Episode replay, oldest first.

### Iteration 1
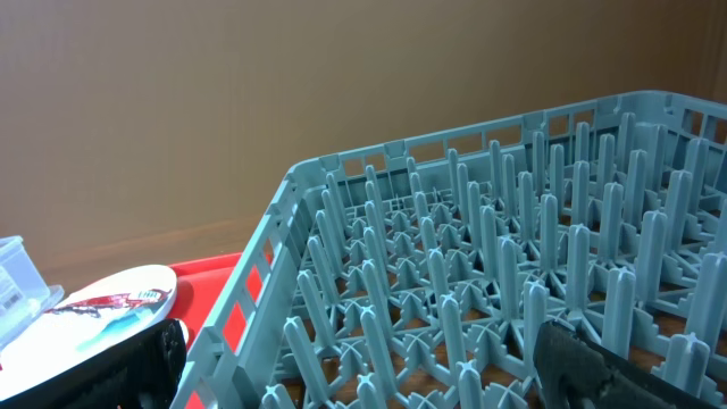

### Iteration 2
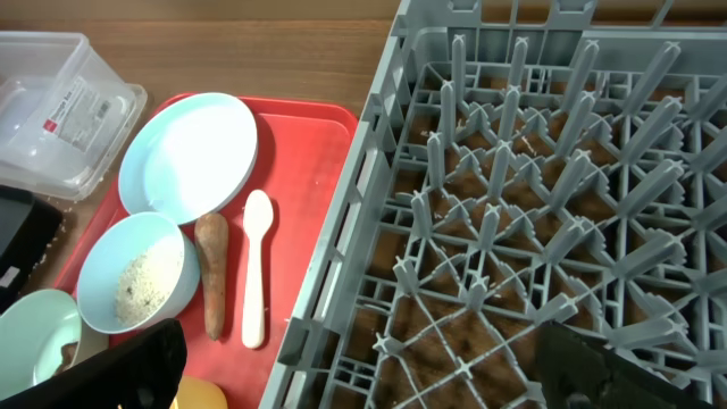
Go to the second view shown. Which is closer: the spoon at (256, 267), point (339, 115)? the spoon at (256, 267)
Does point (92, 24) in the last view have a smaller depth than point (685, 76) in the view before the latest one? no
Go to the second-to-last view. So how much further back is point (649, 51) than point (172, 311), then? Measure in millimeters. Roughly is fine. 104 millimeters
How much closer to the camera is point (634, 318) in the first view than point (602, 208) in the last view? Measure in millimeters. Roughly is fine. 52 millimeters
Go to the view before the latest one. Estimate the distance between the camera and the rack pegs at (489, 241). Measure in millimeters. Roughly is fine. 348 millimeters
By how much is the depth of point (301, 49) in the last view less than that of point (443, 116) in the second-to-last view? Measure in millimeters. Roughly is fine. 90 millimeters
